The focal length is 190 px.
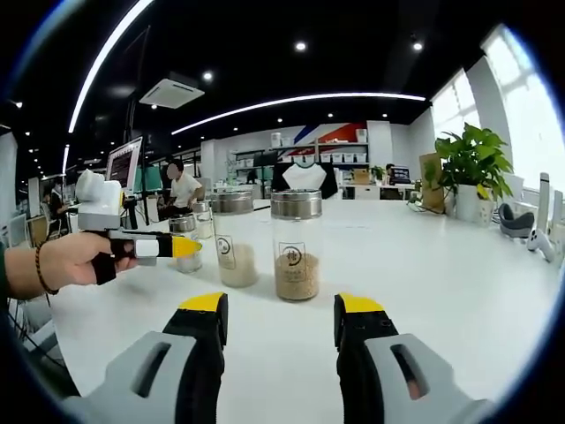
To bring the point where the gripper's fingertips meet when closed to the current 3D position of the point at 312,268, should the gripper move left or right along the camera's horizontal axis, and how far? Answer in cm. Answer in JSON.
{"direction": "right", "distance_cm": 2.1}

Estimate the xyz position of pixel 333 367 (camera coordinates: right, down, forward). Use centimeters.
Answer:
(4.0, 11.8, 10.0)

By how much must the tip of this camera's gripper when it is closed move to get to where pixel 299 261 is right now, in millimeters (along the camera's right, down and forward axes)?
(8, -4, 55)

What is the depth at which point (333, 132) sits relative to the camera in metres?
4.914

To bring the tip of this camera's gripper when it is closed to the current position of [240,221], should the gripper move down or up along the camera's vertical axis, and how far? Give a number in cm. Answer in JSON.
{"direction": "up", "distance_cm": 4.4}

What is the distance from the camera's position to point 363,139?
14.702 feet

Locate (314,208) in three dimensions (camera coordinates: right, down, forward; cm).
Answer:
(3.3, -0.3, 17.8)

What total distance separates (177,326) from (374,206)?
874mm

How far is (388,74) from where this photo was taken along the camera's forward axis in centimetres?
231.4

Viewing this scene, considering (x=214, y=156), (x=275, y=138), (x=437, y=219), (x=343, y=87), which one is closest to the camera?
(x=437, y=219)

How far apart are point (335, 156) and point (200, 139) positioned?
4227 mm

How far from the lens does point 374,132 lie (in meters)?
4.371

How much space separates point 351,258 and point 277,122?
5645 millimetres

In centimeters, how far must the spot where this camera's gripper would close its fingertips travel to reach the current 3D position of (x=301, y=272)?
5.9

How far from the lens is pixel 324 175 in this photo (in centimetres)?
131.1

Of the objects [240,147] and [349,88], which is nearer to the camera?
[349,88]

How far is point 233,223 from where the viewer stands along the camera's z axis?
21.1 centimetres

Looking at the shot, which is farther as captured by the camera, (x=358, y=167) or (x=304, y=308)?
(x=358, y=167)

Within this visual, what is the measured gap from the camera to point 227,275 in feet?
0.727

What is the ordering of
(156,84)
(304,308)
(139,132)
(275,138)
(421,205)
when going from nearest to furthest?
(304,308) < (421,205) < (139,132) < (156,84) < (275,138)

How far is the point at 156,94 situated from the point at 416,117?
234.74 inches

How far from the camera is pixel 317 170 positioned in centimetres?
132.8

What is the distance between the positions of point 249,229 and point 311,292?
10.5cm

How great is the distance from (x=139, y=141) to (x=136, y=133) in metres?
1.689

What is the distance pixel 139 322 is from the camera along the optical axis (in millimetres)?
130

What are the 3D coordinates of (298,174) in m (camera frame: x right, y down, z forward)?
(0.130, -0.270, 1.340)

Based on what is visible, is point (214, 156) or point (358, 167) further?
point (214, 156)
